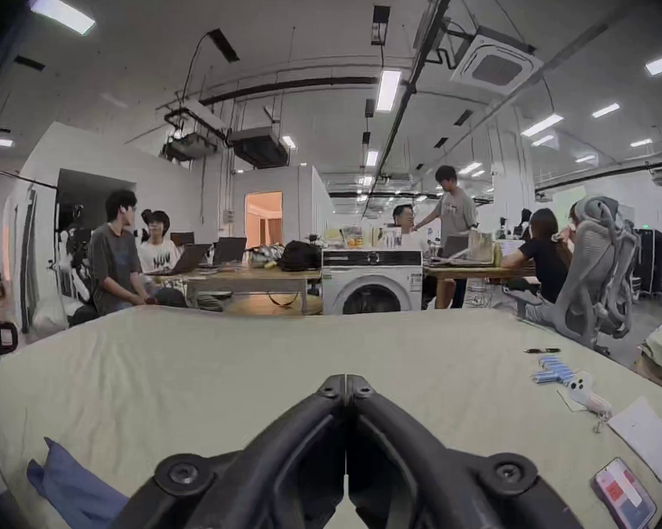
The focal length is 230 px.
Point (547, 231) has a depth from the camera of 3 ft.
Point (388, 102) has a depth from the camera of 11 ft.
Point (288, 204) has a depth from the camera of 20 ft.
Point (180, 150) has a depth from the camera of 15 ft.
Point (499, 132) has a depth from the camera of 16 ft.
Point (478, 96) has a depth from the camera of 15 ft.
